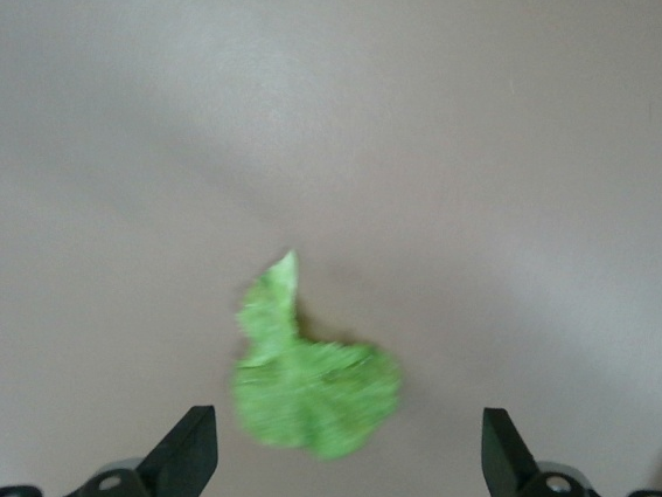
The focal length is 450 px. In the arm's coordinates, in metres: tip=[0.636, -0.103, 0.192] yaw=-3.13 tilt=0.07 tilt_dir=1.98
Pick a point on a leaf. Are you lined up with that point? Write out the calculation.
Leaf: pixel (318, 397)
Spot straight below the gripper: (357, 305)
Gap right in the picture ≈ -0.034 m
Gap up in the picture ≈ -0.074 m
Picture right, in the arm's axes = (cos(yaw), sin(yaw)) = (cos(-3.13), sin(-3.13)) = (-1.000, -0.012)
Picture up, in the arm's axes = (-sin(yaw), cos(yaw)) = (0.012, -1.000)
Move = gap right × picture right + gap up × picture up = -0.034 × (-1.000, -0.012) + (-0.074) × (0.012, -1.000) = (0.033, 0.074) m
New position = tip + move = (0.636, -0.103) + (0.033, 0.074) = (0.669, -0.029) m
Distance to move = √(0.033² + 0.074²) = 0.081 m
Lined up (within 0.02 m)? 0.081 ≥ 0.02, so no
